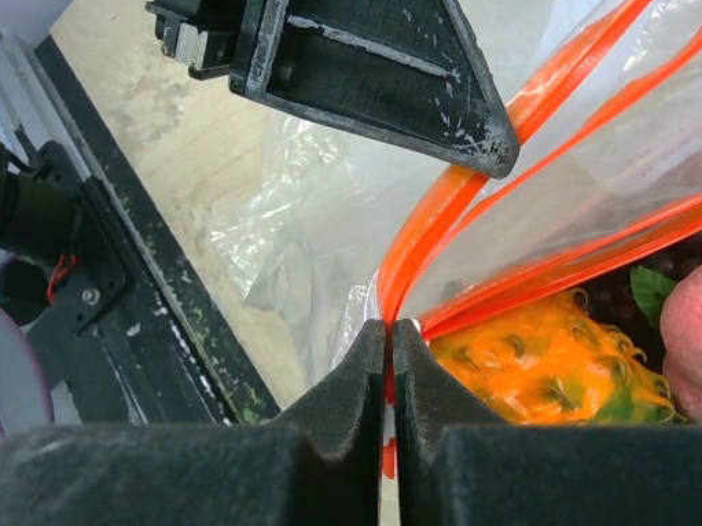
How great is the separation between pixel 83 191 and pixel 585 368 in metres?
0.47

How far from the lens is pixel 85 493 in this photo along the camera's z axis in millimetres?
33

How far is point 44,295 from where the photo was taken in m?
0.50

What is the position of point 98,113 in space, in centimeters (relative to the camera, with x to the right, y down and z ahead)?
(-24.4, -14.5, 54.0)

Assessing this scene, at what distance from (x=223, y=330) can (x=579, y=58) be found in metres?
0.32

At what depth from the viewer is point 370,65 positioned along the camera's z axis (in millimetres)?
153

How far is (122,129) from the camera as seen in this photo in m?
0.52

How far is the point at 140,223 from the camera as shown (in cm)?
47.5

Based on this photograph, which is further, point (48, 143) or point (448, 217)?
point (48, 143)

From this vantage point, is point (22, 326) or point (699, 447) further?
point (22, 326)

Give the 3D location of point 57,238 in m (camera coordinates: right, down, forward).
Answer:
(-0.247, -0.021, 0.471)

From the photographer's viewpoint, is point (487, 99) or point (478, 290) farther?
point (478, 290)

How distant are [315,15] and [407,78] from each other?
0.099 ft

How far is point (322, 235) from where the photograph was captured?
37.6cm

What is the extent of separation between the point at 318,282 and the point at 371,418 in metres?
0.29

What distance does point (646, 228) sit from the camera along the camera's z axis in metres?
0.17

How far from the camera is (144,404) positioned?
0.41 m

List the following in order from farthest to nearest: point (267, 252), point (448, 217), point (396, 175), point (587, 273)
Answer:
point (267, 252), point (396, 175), point (587, 273), point (448, 217)

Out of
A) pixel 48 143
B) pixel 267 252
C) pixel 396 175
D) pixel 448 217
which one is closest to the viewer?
pixel 448 217

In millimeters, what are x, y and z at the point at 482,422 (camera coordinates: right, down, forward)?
(19, 23, 77)

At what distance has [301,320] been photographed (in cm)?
37.6

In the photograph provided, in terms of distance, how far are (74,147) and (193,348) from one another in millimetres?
260

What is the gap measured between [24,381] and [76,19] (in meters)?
0.38
